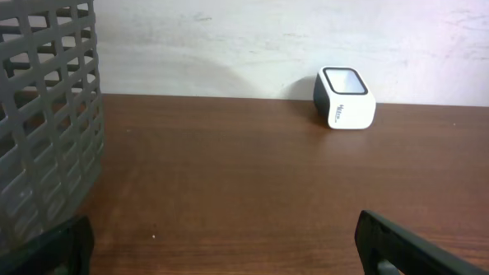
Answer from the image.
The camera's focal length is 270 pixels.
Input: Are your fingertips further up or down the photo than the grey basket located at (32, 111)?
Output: down
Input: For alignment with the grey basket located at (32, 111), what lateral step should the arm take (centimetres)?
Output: left: 14.6
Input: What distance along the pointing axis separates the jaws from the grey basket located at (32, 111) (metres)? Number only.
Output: 0.116
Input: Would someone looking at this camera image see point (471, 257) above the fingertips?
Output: no
